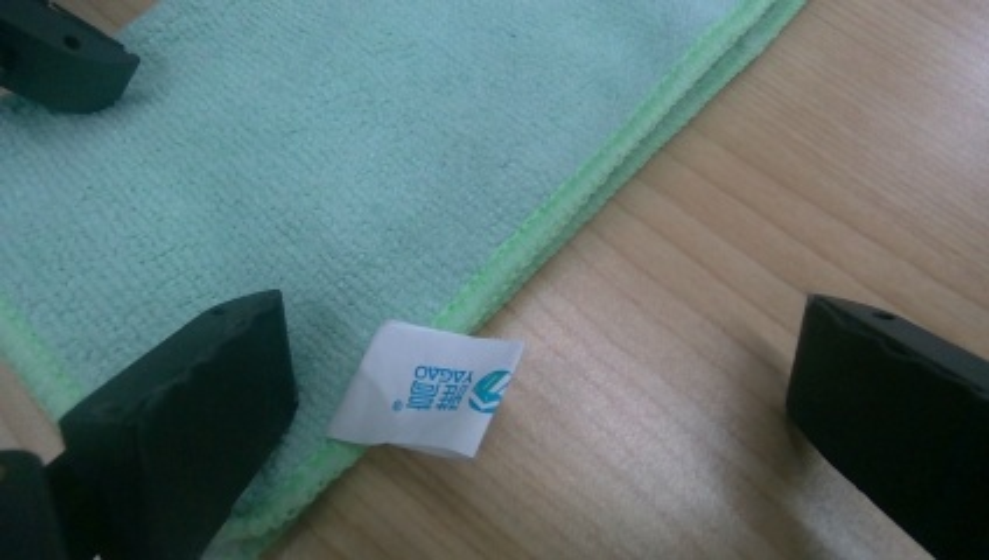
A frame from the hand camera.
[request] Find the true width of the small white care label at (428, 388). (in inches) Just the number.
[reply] 1.1
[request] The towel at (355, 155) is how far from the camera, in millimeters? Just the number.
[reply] 104
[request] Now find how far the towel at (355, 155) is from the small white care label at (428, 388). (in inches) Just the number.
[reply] 2.0
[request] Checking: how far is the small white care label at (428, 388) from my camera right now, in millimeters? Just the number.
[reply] 84
